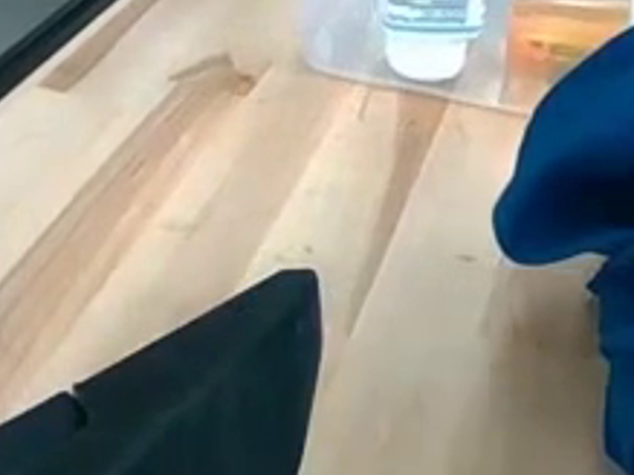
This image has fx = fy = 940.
What distance is pixel 441,47 from the camera at, in cm? 43.6 cm
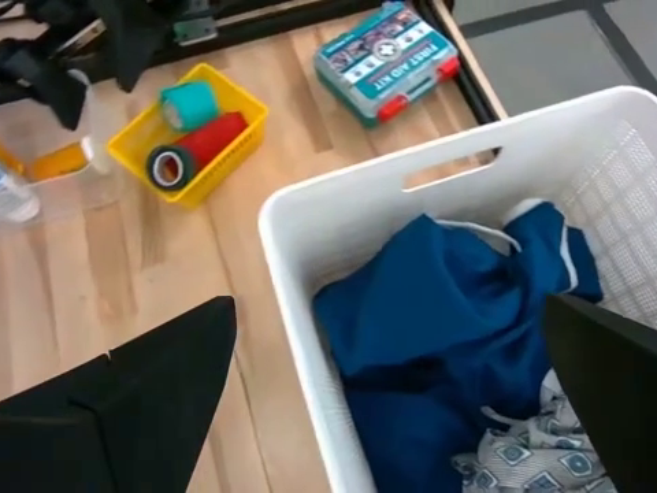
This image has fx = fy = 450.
What distance is pixel 188,59 from the camera at, in cm? 60.0 cm
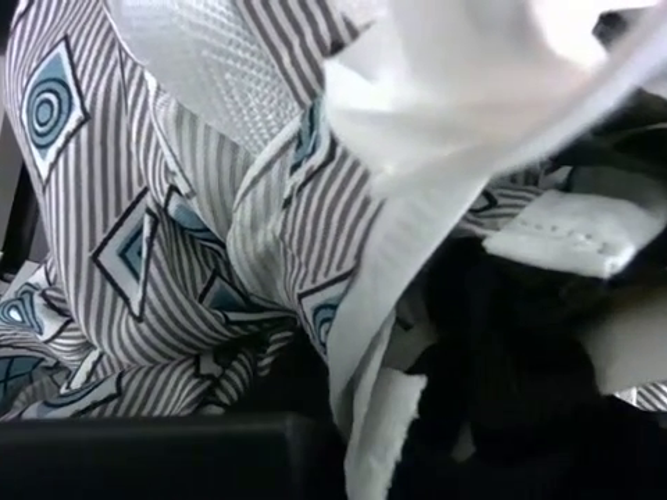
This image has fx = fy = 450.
What distance is pixel 462,238 from the camera at, in cm? 8.6 cm
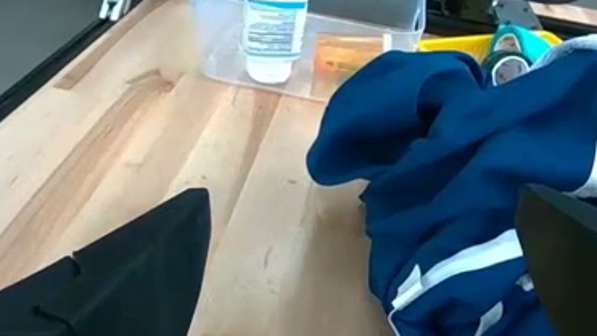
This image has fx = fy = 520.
What distance is pixel 52,29 from the camera at, in cm? 211.9 cm
